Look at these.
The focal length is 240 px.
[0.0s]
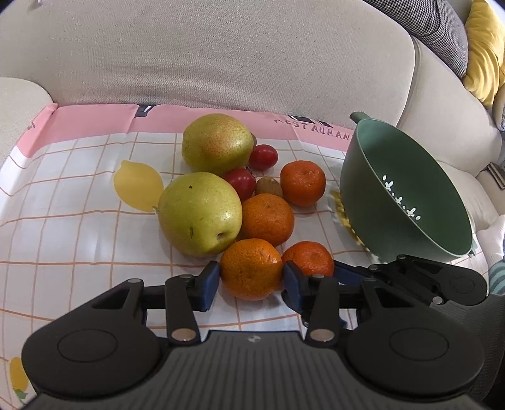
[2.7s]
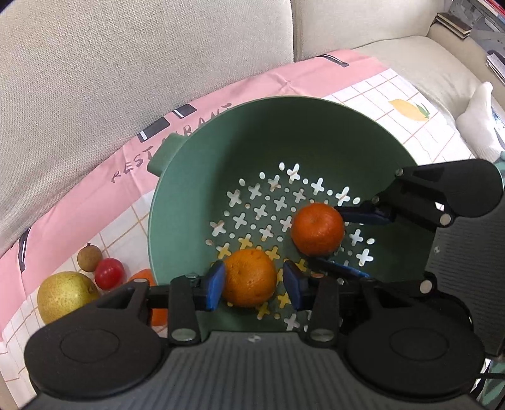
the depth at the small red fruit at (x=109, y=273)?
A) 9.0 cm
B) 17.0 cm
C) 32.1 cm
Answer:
B
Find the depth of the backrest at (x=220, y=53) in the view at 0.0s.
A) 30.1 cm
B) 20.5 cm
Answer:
A
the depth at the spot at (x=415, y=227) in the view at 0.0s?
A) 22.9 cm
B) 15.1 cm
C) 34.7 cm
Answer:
B
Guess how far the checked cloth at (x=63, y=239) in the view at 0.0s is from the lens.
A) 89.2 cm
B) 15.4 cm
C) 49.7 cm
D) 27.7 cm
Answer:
B
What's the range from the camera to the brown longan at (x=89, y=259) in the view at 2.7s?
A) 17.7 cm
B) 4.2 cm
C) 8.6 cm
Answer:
A
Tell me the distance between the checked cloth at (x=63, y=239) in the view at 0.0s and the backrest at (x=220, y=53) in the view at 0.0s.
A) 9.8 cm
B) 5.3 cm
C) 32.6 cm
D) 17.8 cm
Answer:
C
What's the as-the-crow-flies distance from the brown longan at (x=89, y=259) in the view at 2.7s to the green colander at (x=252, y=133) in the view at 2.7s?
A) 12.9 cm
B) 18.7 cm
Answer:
B
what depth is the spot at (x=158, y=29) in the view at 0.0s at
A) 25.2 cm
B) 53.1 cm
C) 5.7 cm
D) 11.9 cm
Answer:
A
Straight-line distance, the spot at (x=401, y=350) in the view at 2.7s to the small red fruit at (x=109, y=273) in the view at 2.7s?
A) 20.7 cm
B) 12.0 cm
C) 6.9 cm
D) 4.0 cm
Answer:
A
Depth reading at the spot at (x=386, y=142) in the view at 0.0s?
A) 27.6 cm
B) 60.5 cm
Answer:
A
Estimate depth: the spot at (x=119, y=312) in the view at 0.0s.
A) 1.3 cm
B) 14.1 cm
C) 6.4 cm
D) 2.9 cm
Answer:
C
